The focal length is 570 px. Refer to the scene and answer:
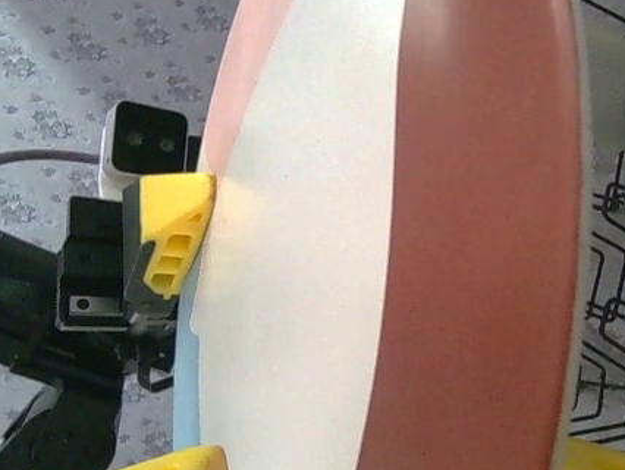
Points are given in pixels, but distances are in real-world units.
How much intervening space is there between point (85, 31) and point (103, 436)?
607 mm

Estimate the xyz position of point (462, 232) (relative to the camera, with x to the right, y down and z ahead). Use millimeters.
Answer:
(20, 0, 74)

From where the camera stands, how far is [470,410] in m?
0.068

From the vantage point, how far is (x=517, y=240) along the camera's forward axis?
0.064m

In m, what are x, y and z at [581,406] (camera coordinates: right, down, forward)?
(0.208, 0.132, 0.418)

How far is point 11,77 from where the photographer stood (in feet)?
2.484

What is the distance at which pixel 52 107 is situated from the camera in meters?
0.768

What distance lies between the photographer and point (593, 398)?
1.344 feet

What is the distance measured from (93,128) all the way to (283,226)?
67.7 cm

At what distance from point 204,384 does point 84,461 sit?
0.169 meters

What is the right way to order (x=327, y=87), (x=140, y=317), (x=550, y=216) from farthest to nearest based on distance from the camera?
1. (x=140, y=317)
2. (x=327, y=87)
3. (x=550, y=216)

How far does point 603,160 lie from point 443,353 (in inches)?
19.12

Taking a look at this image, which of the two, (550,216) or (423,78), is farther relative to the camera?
(423,78)

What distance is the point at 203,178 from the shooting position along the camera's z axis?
263 mm

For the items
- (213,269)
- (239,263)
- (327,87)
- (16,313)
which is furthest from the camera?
(16,313)

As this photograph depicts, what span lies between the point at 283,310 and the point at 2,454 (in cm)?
27.4

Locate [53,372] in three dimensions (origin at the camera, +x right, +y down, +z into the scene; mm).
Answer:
(-154, 82, 357)

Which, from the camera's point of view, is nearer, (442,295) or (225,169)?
(442,295)

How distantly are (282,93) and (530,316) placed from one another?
0.148 m

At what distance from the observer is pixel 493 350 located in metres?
0.065

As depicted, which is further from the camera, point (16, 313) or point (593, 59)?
point (593, 59)

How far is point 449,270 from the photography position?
2.97 inches

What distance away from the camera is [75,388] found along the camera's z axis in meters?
0.359
